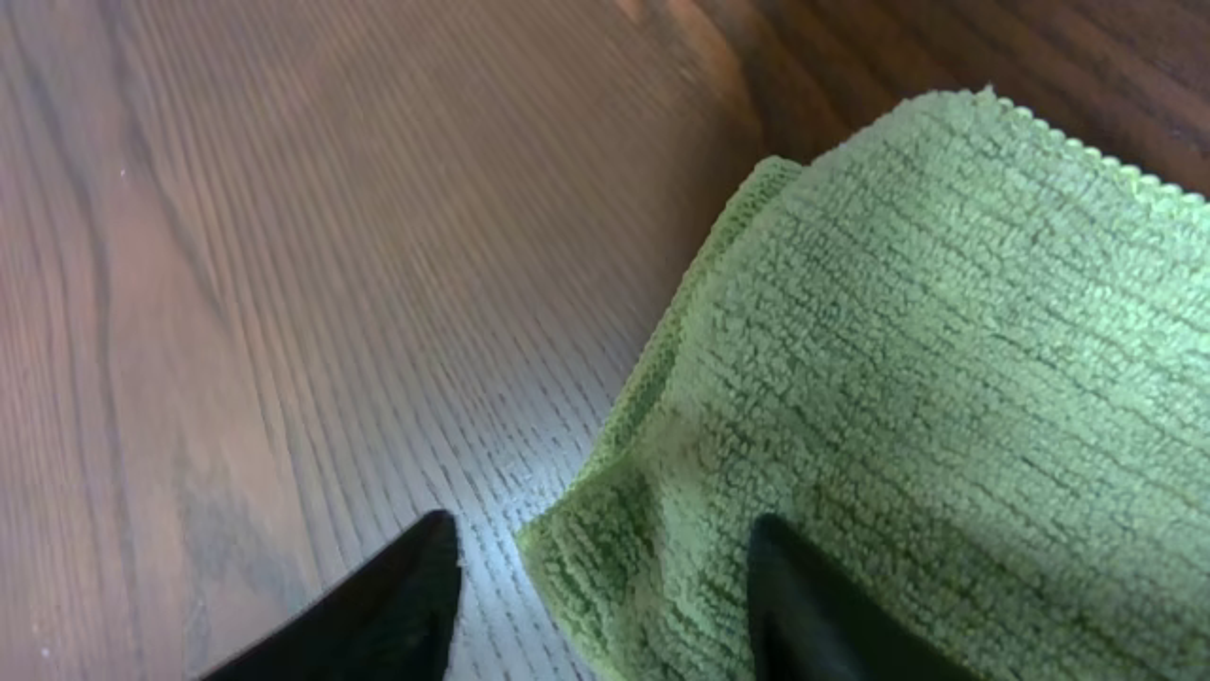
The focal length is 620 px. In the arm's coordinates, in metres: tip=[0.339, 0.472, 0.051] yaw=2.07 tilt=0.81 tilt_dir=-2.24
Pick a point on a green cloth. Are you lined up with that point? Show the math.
Green cloth: pixel (917, 381)
Going straight down, the gripper lands at: (606, 561)
Gap right in the image ≈ 0.048 m
Gap up in the image ≈ 0.026 m
Image right, in the arm's axes = (cos(yaw), sin(yaw)) = (cos(2.07), sin(2.07)) = (-0.479, 0.878)
Image up, in the arm's axes = (-sin(yaw), cos(yaw)) = (-0.878, -0.479)
Move = gap right * image right + gap up * image up = 0.048 * (-0.479, 0.878) + 0.026 * (-0.878, -0.479) = (-0.046, 0.030) m
New position = tip + move = (0.339, 0.472) + (-0.046, 0.030) = (0.293, 0.502) m
Length of the move = sqrt((-0.046)^2 + 0.030^2) = 0.055 m
Lined up (within 0.02 m)? 0.055 >= 0.02, so no
